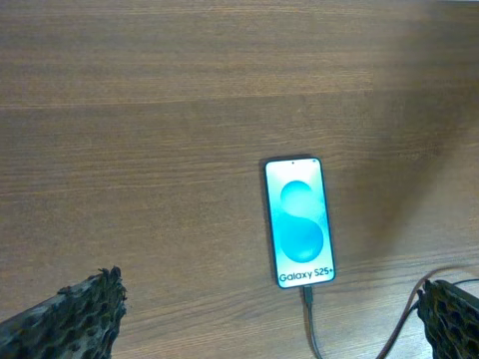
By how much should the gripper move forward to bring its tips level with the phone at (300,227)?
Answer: 268 millimetres.
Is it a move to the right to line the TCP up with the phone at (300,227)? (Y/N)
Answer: Y.
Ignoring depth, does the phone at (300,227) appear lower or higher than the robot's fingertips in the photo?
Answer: Higher.
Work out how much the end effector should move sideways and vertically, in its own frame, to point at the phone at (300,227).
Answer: Right 29 millimetres and down 160 millimetres.
